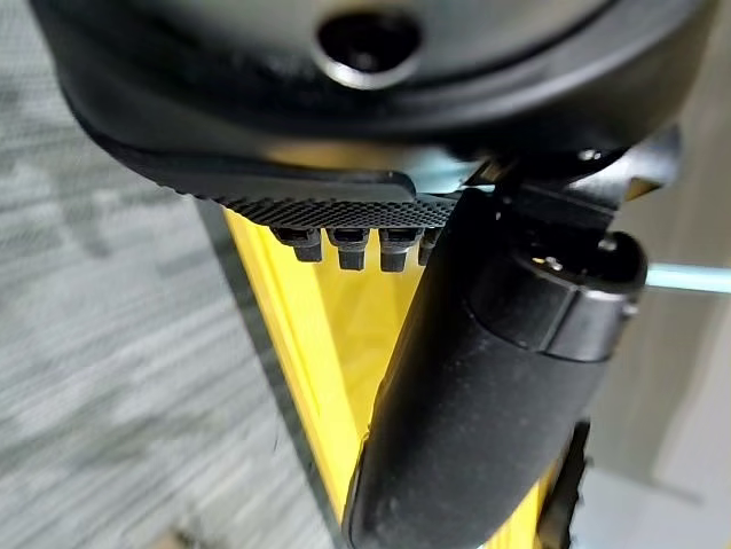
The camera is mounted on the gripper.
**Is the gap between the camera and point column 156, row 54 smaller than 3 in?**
Yes.

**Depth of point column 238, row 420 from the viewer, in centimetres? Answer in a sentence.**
The estimated depth of point column 238, row 420 from the camera is 77.8 cm.

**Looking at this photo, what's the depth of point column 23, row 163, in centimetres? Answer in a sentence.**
Point column 23, row 163 sits 46.6 cm from the camera.

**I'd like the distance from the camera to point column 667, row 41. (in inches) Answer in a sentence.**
The depth of point column 667, row 41 is 1.5 in.

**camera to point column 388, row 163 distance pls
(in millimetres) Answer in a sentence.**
The depth of point column 388, row 163 is 56 mm.

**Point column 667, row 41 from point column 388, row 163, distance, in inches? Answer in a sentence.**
Measured in 3D, the distance from point column 667, row 41 to point column 388, row 163 is 1.4 in.

